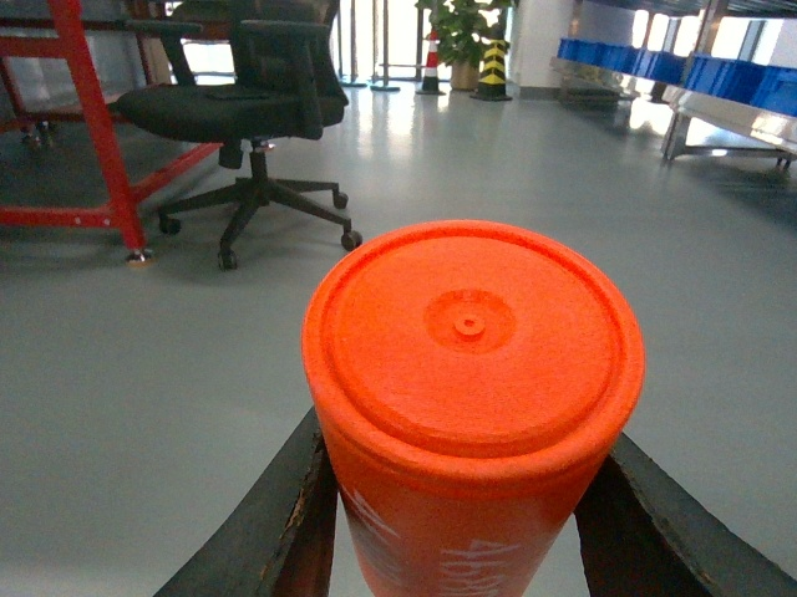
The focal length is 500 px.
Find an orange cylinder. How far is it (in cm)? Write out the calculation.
Position in the image: (473, 374)
Opposite edges: (315, 408), (634, 408)
Size in pixels = 634 - 315 = 319 px
True size ~ 4.0 cm
Depth = focal length * true size / size in pixels = 500 * 4.0 / 319 = 6.3 cm
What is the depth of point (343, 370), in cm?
6.4
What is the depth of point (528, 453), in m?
0.06
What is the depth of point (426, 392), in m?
0.06
